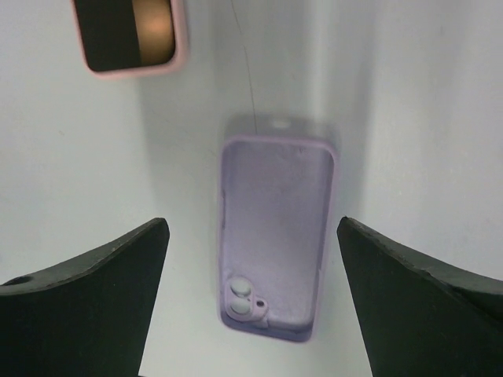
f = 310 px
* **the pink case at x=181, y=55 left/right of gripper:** left
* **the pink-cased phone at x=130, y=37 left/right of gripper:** left
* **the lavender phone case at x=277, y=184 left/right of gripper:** right
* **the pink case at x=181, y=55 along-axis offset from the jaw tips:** 9.9 cm
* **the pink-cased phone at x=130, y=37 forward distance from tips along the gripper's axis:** 11.0 cm
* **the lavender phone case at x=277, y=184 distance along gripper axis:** 5.0 cm
